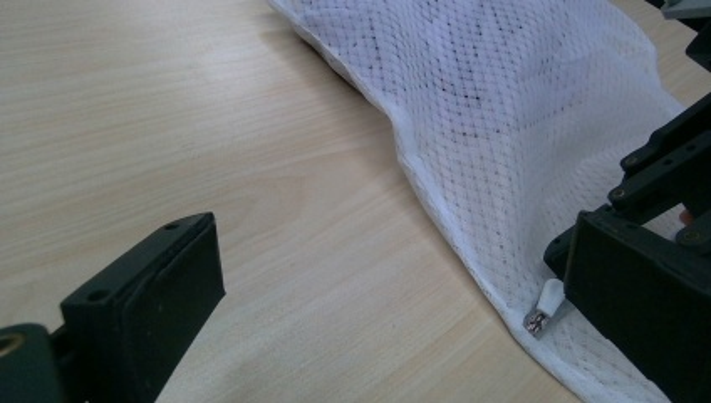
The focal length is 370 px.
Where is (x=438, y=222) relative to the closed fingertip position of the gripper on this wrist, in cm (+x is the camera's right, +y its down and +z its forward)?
(3.6, 0.4, 8.8)

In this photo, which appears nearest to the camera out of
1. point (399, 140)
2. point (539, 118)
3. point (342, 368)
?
point (342, 368)

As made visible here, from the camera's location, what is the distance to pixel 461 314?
0.580 feet

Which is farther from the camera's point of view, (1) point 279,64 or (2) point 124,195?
(1) point 279,64

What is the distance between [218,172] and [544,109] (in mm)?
219

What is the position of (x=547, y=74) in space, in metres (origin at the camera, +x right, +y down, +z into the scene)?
(0.139, -0.092, 0.263)

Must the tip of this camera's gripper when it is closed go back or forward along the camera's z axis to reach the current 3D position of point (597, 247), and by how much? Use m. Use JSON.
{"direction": "back", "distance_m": 0.032}

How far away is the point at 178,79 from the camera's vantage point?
22.3cm

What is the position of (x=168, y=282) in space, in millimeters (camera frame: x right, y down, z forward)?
(-36, 16, 70)

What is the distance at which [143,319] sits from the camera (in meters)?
0.062

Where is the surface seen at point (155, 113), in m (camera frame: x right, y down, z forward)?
(-0.114, -0.050, 0.205)

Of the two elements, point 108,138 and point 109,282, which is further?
point 108,138

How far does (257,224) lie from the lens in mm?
180

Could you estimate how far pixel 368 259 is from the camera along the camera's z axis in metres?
0.183

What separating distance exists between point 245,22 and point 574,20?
251 millimetres

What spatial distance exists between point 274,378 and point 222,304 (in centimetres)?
3.8

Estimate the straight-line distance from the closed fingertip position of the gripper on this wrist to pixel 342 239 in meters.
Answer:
0.075

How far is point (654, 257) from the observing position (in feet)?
0.224

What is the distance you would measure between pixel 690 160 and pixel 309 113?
0.194m

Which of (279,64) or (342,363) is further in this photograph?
(279,64)

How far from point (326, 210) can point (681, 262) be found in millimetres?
148

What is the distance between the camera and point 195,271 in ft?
0.261

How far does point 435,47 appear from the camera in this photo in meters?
0.252

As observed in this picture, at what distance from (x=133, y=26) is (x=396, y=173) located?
0.202 m

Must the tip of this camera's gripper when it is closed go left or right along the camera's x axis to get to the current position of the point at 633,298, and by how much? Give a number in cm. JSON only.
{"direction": "right", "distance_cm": 4.6}

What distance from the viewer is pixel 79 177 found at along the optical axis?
6.86 inches

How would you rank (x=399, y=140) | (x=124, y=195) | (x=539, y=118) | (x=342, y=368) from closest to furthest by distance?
(x=342, y=368), (x=124, y=195), (x=399, y=140), (x=539, y=118)
